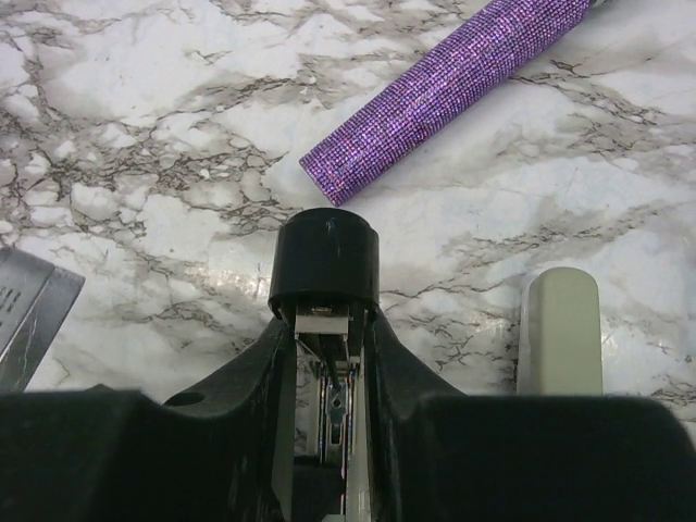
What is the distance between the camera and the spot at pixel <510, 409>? around 0.033 m
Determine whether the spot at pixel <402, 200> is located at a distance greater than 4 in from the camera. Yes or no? yes
